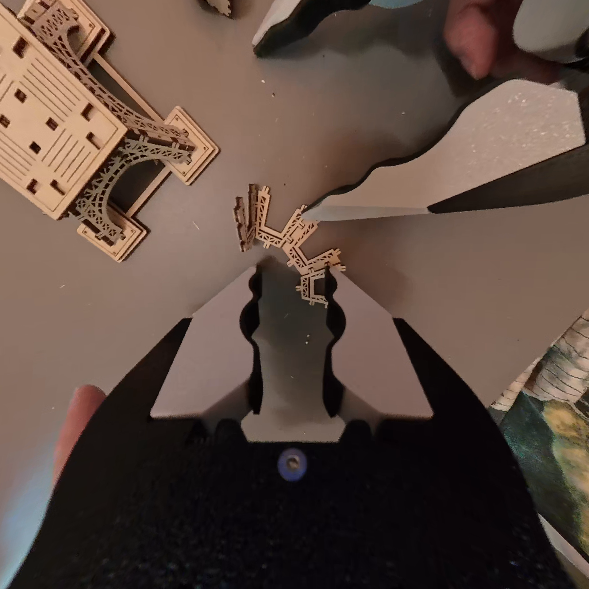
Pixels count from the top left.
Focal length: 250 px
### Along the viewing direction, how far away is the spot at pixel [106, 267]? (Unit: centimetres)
Maybe 14.2 cm.

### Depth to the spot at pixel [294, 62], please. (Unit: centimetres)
The camera is 11.8 cm from the spot at pixel [294, 62].

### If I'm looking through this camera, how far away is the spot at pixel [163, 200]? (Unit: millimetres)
Estimated at 133 mm.

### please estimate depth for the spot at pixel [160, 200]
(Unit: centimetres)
Close to 13.3 cm.

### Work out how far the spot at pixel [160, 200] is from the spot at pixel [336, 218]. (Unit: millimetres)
Around 94 mm, point to point.

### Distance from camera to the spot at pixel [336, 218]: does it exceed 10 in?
no

